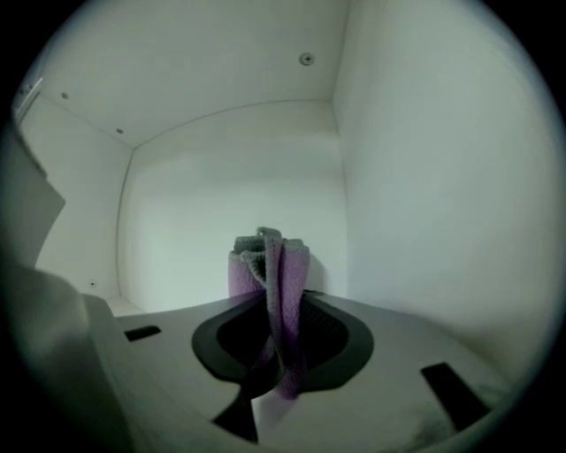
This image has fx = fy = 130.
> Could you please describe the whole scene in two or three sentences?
A gripper with dark fingers is in front of a plain, pale compartment, with a purple and grey folded fabric item at its fingers. The compartment has smooth walls with a few small screws or holes visible. The edges of the picture are dark and rounded, as with a fisheye lens.
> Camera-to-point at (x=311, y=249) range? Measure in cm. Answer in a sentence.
It's 12.6 cm away.
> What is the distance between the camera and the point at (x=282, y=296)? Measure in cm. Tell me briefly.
About 9.3 cm from the camera.
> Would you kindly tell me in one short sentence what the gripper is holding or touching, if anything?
The gripper is holding a purple and grey piece of fabric.
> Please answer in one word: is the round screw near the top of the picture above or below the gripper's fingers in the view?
Above
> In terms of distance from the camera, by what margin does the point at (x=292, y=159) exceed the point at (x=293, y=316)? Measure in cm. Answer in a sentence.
That's about 4.1 cm.
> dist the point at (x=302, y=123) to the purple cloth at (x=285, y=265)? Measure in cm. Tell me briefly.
15.5 cm or so.
